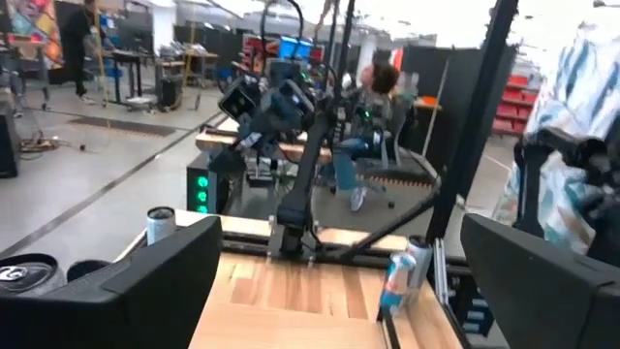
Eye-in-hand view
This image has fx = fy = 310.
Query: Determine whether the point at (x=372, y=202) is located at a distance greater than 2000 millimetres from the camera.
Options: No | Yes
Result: Yes
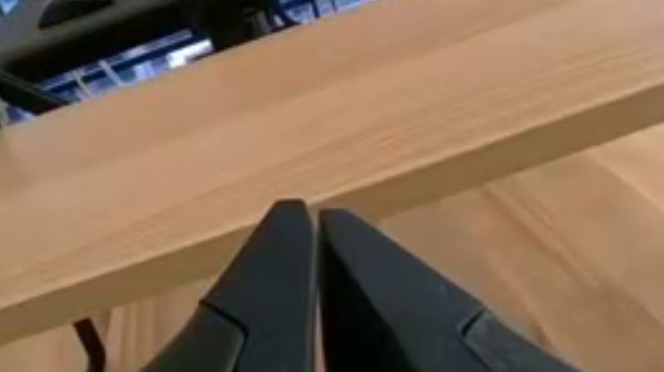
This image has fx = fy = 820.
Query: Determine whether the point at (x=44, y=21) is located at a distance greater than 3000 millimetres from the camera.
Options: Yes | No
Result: No
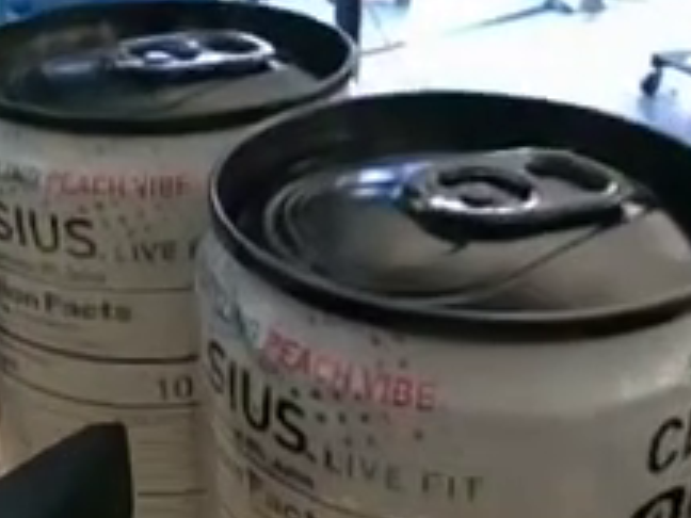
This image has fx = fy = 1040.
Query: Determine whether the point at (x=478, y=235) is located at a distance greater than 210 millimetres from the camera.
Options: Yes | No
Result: No
